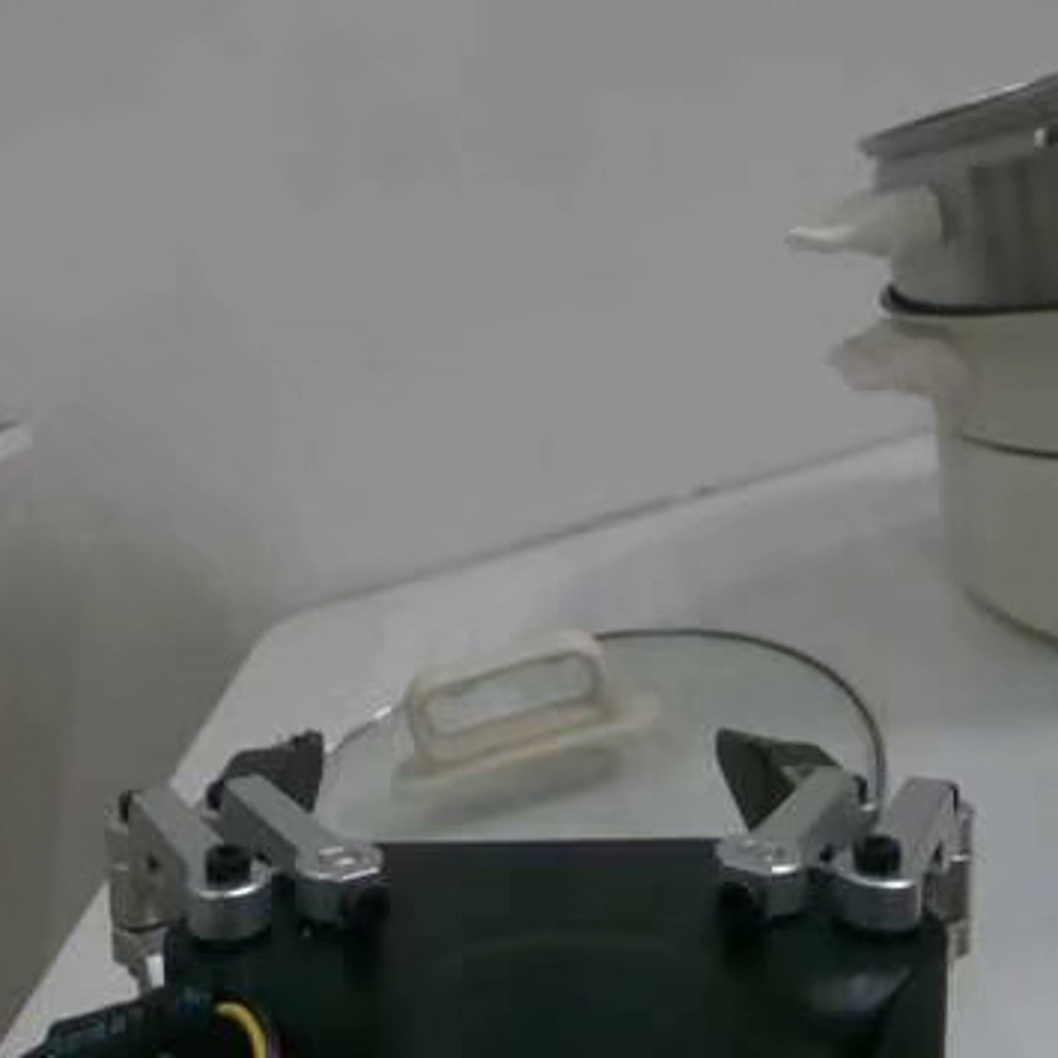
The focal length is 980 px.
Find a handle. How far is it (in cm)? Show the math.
Pixel: (889, 222)
Edge pixels: (787, 236), (941, 215)
Size in the image = √((941 - 787)² + (236 - 215)²) = 155 px
True size ≈ 6.5 cm
Distance from the camera = focal length · true size / size in the image = 980 · 6.5 / 155 = 41.1 cm
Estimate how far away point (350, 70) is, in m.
0.686
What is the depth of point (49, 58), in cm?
69.8
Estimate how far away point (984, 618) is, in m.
0.453
